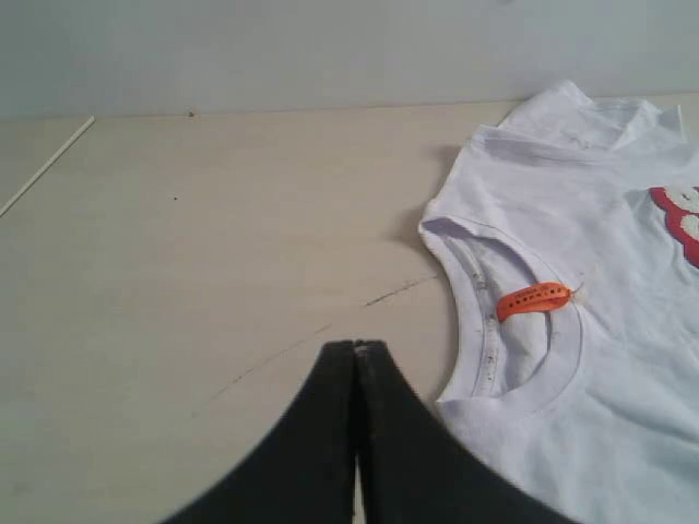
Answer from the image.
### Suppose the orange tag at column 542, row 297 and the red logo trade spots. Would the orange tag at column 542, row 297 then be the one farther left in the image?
No.

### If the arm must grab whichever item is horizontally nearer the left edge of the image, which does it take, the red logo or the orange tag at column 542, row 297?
The orange tag.

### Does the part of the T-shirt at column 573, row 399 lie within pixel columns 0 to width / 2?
No.

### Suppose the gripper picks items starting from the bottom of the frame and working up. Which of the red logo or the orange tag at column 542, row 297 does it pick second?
The red logo.

